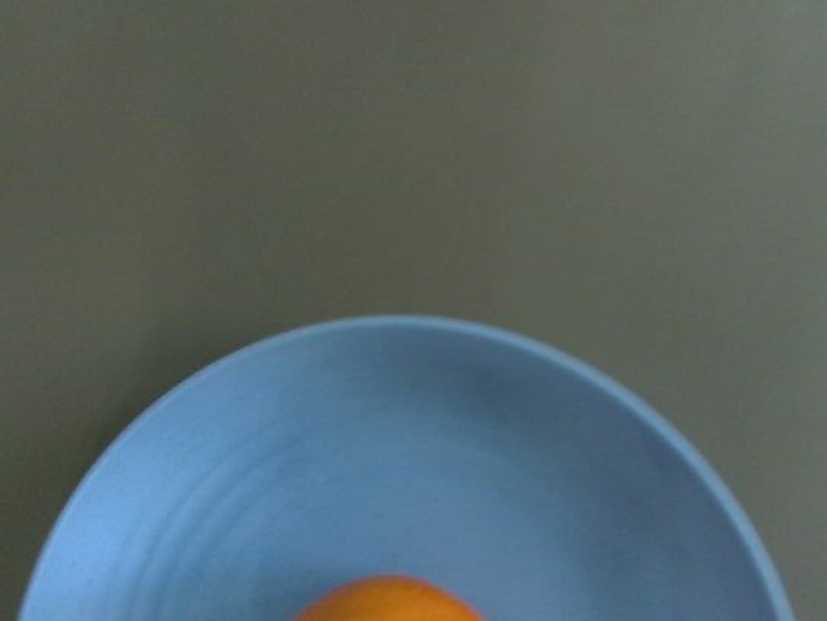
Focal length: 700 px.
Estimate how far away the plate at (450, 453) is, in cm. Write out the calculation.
True size: about 18.9 cm
Edge pixels: (74, 493), (729, 493)
Size in the image = 729 - 74 = 655 px
Depth = focal length * true size / size in the image = 700 * 18.9 / 655 = 20.2 cm
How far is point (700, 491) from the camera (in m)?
0.195
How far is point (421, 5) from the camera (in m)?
0.235
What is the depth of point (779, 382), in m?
0.214
